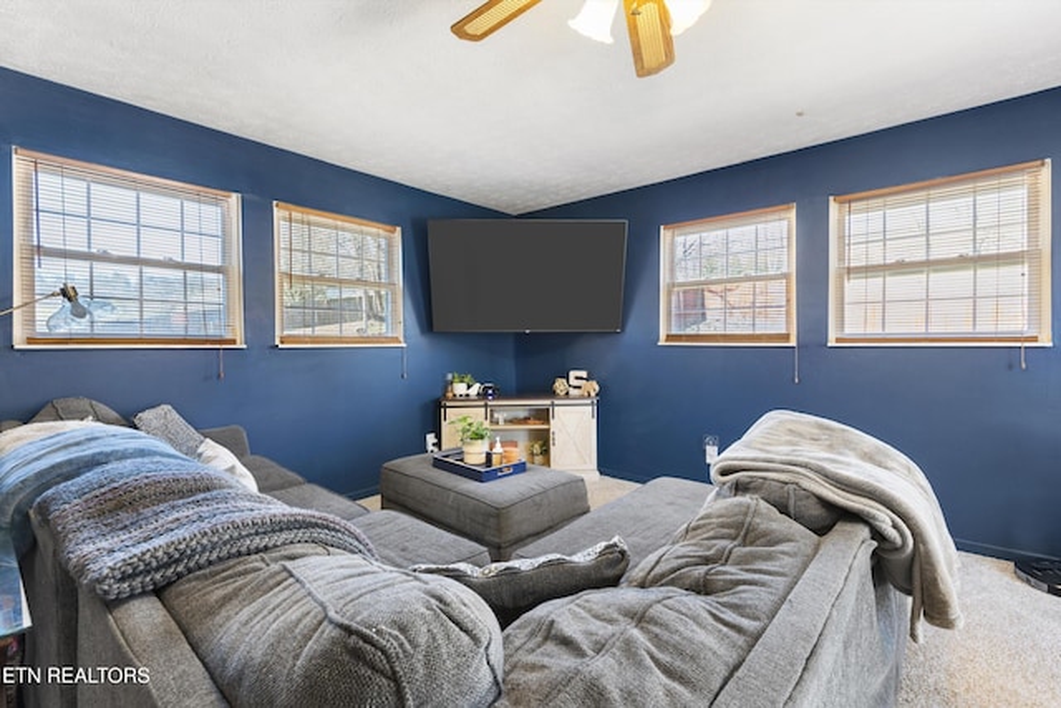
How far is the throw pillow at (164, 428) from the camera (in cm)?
256.1
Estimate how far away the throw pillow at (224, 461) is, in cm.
226.9
